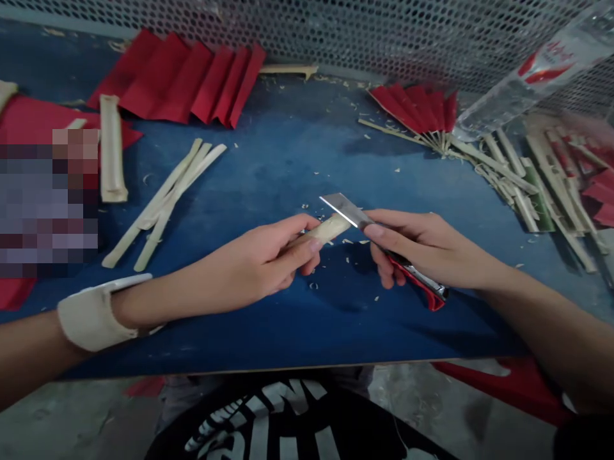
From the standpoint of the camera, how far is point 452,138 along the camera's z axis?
14.18 inches

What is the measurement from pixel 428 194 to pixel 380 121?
19.3 centimetres

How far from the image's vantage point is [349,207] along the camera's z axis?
0.186 meters

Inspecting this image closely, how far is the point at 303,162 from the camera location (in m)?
0.283

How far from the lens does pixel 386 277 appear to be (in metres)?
0.204

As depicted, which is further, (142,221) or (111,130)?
(111,130)

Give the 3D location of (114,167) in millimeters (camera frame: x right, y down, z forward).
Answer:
(-219, -94, 230)

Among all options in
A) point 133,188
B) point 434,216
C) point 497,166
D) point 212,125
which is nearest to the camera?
point 434,216

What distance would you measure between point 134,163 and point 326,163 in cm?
24.1

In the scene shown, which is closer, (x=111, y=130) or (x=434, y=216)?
(x=434, y=216)

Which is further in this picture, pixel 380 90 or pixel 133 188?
pixel 380 90

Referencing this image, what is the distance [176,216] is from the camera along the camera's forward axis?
225mm

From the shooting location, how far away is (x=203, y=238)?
0.720 ft

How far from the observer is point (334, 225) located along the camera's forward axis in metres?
0.188

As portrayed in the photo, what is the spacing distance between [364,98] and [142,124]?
362 mm

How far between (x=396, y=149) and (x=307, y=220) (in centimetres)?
26.2

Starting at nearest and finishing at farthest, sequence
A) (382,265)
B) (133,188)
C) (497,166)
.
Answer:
(382,265)
(133,188)
(497,166)

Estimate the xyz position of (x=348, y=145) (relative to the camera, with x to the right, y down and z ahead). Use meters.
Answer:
(0.066, -0.175, 0.314)

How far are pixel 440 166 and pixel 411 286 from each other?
0.859 ft

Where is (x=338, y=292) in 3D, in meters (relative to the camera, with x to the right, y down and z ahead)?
(0.036, 0.093, 0.218)

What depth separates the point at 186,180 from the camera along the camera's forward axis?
0.239 meters

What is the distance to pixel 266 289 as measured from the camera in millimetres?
148

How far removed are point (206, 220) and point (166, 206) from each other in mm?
48
